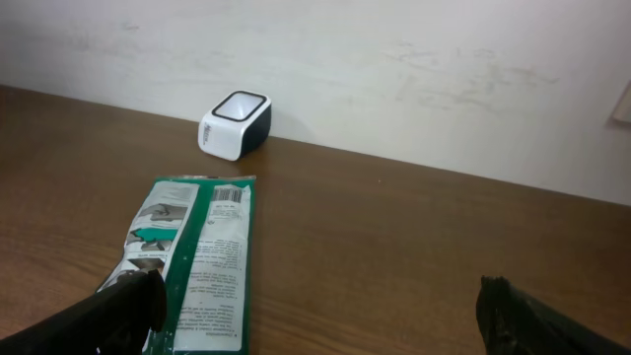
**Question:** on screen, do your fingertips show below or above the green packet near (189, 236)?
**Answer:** below

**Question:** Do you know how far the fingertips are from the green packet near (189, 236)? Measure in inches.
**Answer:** 10.9 inches

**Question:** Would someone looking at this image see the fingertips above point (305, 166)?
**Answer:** no

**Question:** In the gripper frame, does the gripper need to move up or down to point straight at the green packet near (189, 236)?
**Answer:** down

